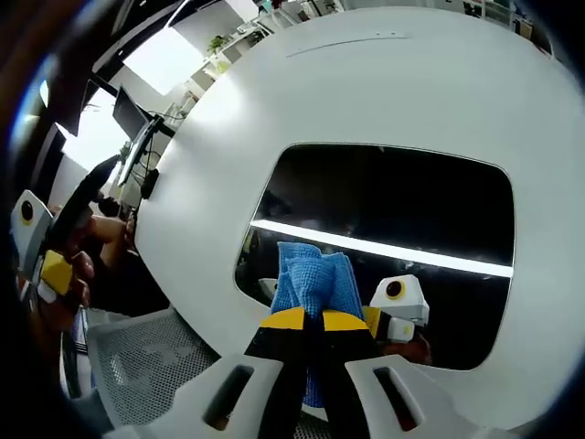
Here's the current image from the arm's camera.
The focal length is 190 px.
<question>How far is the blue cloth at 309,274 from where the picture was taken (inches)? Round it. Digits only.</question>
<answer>4</answer>
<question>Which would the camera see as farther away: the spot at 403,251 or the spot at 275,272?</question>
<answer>spot at 275,272</answer>
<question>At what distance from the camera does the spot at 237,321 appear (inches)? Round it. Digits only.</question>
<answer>6</answer>
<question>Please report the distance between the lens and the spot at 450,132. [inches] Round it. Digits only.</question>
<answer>5</answer>
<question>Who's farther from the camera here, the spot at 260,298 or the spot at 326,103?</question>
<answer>spot at 326,103</answer>
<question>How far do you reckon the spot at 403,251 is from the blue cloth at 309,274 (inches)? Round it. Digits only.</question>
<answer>3</answer>
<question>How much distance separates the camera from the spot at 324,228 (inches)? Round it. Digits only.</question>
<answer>6</answer>
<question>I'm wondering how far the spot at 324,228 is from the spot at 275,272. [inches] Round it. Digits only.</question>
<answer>2</answer>
